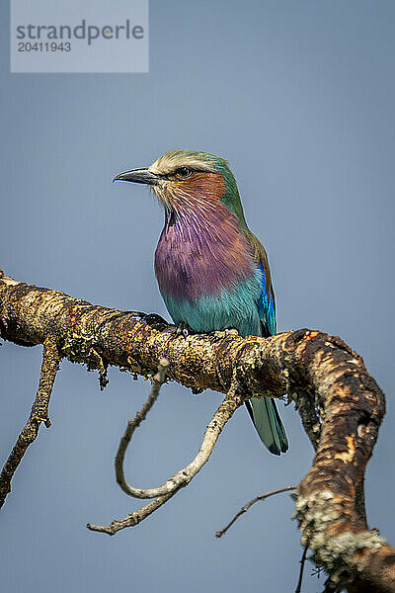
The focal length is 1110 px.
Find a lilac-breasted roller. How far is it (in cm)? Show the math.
Location: (212, 260)
Endpoints: (174, 150), (280, 450)
Size in pixels = √((280 − 174)² + (450 − 150)²) = 318 px
Actual size ≈ 27.0 cm
Depth = focal length × actual size ÷ size in pixels = 1110 × 27.0 ÷ 318 = 94.2 cm
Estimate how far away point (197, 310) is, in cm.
92.2
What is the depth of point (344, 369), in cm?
65.7
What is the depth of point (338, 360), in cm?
66.6
